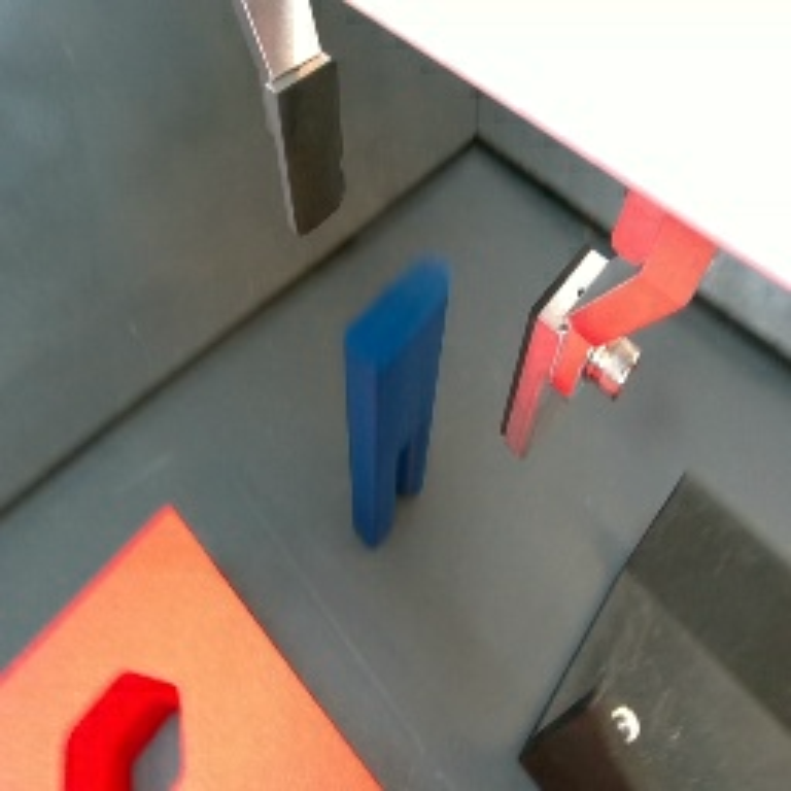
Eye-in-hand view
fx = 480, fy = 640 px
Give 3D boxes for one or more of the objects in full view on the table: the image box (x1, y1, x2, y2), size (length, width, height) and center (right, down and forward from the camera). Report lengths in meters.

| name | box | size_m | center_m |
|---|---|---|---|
| blue plastic block | [346, 260, 448, 547] | [0.040, 0.015, 0.100] | [0.000, 0.011, 0.188] |

